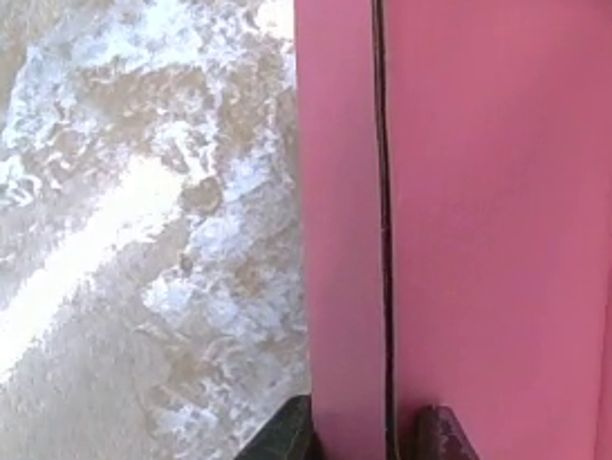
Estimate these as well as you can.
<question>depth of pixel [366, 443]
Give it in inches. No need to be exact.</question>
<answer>4</answer>
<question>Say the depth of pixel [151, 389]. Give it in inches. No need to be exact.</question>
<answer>7</answer>
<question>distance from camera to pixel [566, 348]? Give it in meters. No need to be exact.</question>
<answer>0.16</answer>
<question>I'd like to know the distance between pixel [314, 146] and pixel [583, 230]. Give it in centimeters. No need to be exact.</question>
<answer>7</answer>
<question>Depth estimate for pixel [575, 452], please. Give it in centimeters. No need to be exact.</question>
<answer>17</answer>
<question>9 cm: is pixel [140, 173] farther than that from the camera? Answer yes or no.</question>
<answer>yes</answer>
